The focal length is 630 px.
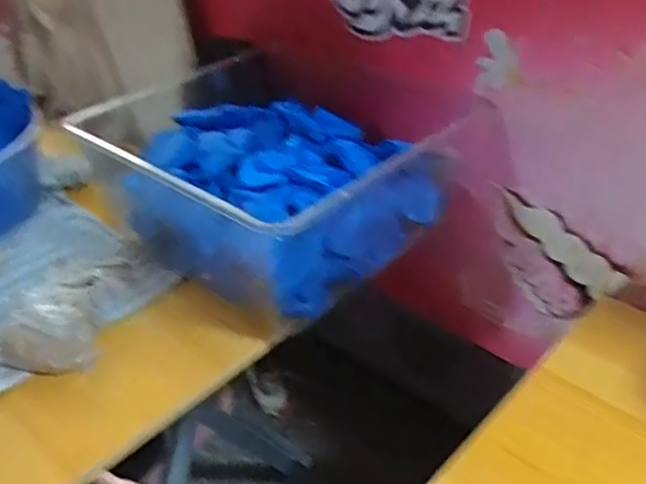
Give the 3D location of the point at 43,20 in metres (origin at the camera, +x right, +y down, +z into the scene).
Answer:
(-0.456, -0.362, 1.023)

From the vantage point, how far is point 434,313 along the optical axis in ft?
3.899

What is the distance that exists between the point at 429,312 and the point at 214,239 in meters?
0.657

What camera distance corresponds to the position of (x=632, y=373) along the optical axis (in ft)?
1.883

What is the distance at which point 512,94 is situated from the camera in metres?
0.652

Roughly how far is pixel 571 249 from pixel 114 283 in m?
0.478

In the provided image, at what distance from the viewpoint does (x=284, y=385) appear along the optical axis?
1188 mm

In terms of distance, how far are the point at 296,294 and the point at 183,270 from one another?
0.696 feet

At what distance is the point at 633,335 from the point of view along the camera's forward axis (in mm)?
606

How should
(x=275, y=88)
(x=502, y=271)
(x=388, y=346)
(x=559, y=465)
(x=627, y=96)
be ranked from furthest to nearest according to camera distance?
(x=388, y=346) → (x=275, y=88) → (x=502, y=271) → (x=627, y=96) → (x=559, y=465)

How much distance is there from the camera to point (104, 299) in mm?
623

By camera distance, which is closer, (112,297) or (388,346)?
(112,297)

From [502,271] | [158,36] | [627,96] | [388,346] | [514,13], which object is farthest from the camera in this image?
[388,346]

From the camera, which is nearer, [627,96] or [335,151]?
[627,96]

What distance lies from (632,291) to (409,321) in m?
0.568

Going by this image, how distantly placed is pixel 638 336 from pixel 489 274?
0.239m

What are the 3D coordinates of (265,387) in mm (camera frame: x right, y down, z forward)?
(-109, 273, 1173)

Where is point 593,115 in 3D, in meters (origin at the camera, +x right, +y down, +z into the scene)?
(0.262, -0.123, 0.607)

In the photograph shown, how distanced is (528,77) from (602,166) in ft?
0.376

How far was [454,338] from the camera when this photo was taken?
45.71 inches

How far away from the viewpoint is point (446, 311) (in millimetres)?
1175

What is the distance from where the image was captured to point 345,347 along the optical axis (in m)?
1.194

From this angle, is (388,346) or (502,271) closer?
(502,271)
